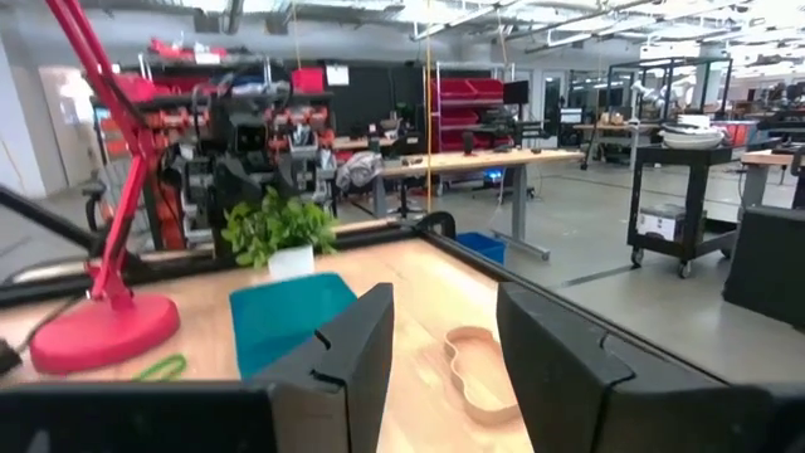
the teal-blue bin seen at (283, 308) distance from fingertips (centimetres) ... 41.6
